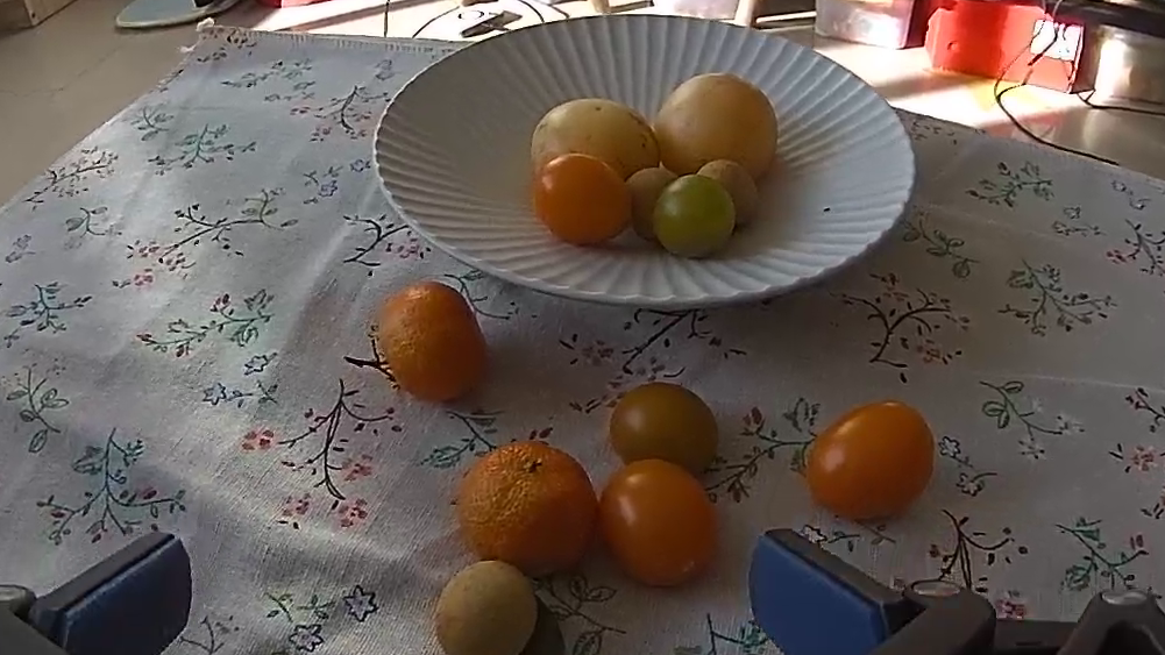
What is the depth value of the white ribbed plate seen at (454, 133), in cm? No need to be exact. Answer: 35
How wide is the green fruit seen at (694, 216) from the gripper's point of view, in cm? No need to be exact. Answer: 3
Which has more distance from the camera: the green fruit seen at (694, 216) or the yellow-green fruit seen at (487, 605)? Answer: green fruit
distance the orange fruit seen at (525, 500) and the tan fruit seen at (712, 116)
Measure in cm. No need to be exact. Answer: 18
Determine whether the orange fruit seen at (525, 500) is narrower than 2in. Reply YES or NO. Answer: YES.
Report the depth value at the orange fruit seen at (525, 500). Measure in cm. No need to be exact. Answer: 22
